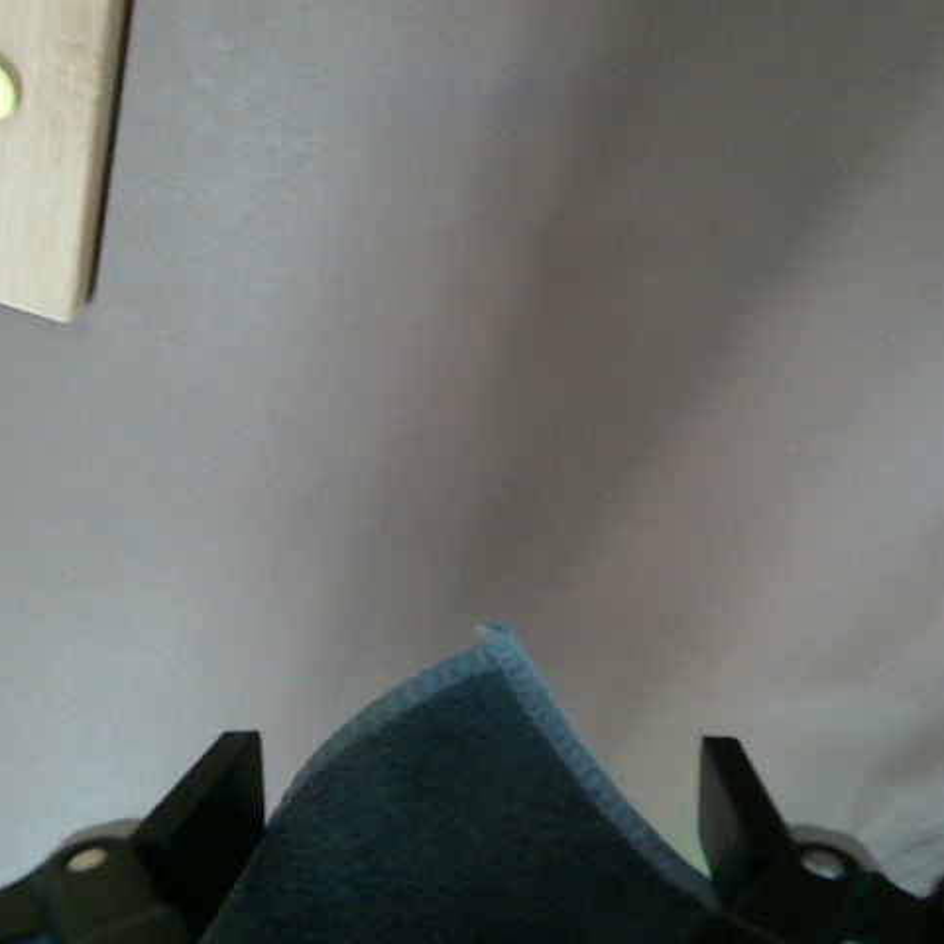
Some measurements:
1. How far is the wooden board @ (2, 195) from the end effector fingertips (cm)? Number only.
29.8
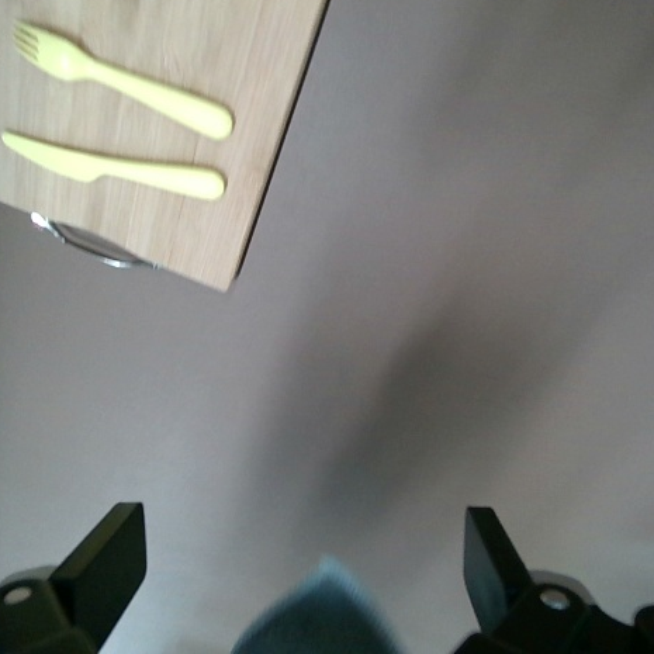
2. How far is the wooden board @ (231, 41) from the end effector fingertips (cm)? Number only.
31.5
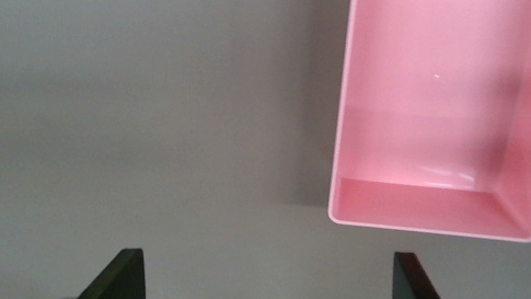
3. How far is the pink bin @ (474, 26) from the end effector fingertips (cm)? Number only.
44.4
